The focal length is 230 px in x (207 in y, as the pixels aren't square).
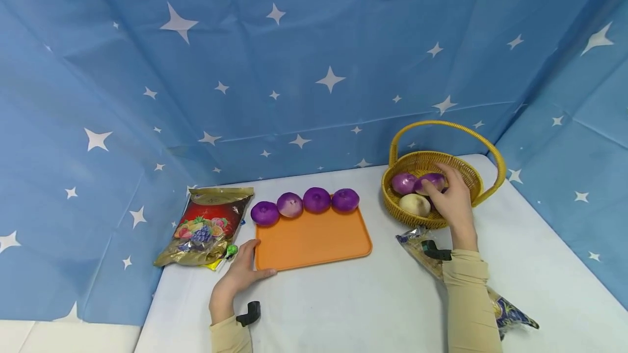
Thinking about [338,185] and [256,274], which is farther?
[338,185]

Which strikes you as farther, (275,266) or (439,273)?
(275,266)

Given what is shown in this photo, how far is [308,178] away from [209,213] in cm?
32.4

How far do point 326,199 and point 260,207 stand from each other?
0.189 m

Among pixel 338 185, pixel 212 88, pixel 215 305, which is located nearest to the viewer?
pixel 215 305

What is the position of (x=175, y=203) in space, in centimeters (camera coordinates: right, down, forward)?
(-41.9, 9.3, 71.8)

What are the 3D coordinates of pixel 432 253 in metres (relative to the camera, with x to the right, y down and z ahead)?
(0.252, 0.177, 0.475)

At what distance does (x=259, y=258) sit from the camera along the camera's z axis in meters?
0.609

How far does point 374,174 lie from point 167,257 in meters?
0.648

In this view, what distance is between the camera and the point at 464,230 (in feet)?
1.425

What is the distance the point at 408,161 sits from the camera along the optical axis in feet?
2.291

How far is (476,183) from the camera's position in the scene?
617mm

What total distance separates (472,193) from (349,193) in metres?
0.326

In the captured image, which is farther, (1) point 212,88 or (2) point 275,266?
(2) point 275,266

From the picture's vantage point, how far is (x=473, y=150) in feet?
2.592

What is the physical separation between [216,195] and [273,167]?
0.670 feet

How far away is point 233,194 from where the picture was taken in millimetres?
721

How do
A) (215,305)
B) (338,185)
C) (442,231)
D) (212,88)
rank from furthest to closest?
(338,185), (442,231), (212,88), (215,305)

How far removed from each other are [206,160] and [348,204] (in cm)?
44.4

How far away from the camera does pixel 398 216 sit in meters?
0.615

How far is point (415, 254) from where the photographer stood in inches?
21.59

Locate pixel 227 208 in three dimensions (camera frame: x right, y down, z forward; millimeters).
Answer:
(-240, 102, 668)

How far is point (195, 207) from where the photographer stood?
682mm
